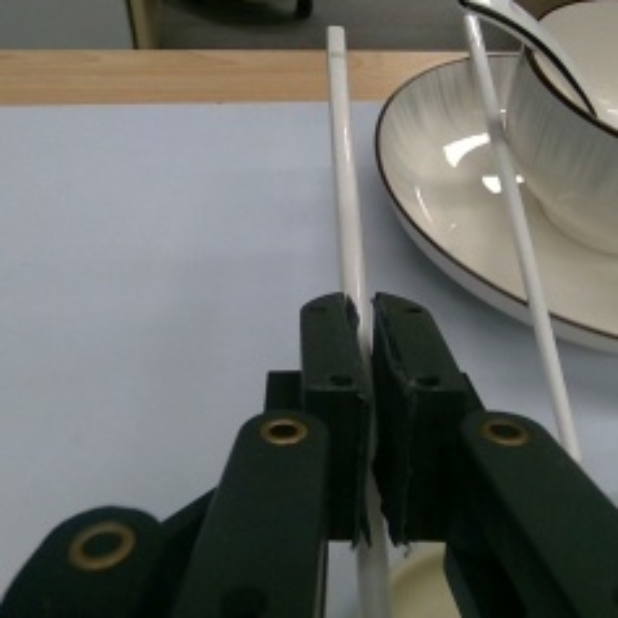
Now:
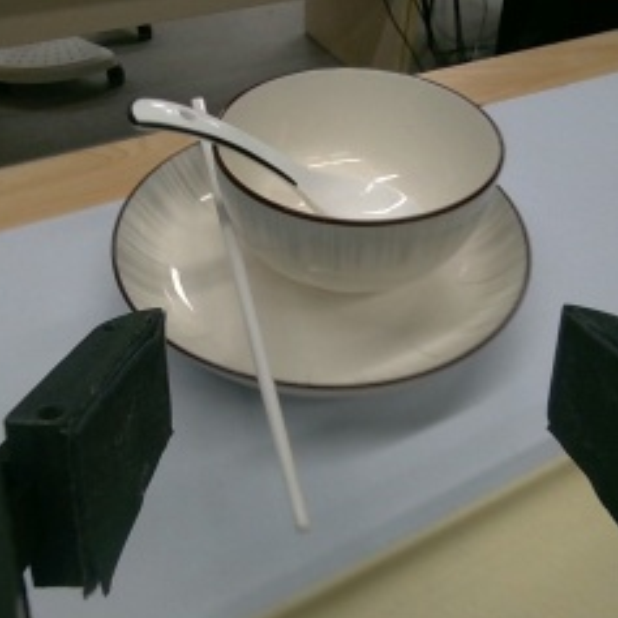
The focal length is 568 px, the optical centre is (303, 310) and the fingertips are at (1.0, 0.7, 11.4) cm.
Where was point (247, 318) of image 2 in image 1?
[518, 239]
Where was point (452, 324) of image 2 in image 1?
out of view
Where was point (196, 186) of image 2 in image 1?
[451, 105]
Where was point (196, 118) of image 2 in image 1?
[521, 14]
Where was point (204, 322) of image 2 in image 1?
[443, 236]
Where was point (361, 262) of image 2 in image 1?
out of view
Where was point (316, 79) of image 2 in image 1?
out of view
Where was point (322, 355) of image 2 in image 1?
[569, 305]
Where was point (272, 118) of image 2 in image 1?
[578, 44]
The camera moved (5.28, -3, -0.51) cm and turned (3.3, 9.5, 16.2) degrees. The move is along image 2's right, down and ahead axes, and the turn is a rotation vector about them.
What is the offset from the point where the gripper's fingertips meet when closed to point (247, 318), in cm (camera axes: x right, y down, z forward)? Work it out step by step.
Same point in image 1: (518, 239)
Lens distortion: small
Without the rotation = (518, 239) rotated by (-3.3, -9.5, -16.2) degrees = (394, 233)
Shift in x = 394 − 247 = 147 px
Pixels from centre = 394 − 303 = 91 px
Depth = (focal length × move right − pixels from centre × move ahead) / shift = (568 × 5.28 − 91 × (-0.51)) / 147 = (2999.04 − (-46.41)) / 147 = 3045.45 / 147 = 20.7 cm
Right of the camera = (x − centre x) × depth / focal length = (247 − 303) × 20.7 / 568 = -2.0 cm
Down from the camera = (y − centre y) × depth / focal length = (318 − 310) × 20.7 / 568 = 0.3 cm
From the fingertips = (right, down, depth) − fingertips = (-2.0, 0.3, 20.7) − (1.0, 0.7, 11.4) = (-3.0, -0.4, 9.3) cm
Between the fingers? no
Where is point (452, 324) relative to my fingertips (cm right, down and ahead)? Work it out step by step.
Same point in image 1: out of view, so can't triangulate
Depth by eye ≈ 23.7 cm
Right of the camera = (x − centre x) × depth / focal length = (452 − 303) × 23.7 / 568 = 6.2 cm
Down from the camera = (y − centre y) × depth / focal length = (324 − 310) × 23.7 / 568 = 0.6 cm
From the fingertips = (right, down, depth) − fingertips = (6.2, 0.6, 23.7) − (1.0, 0.7, 11.4) = (5.2, -0.1, 12.3) cm
Between the fingers? no
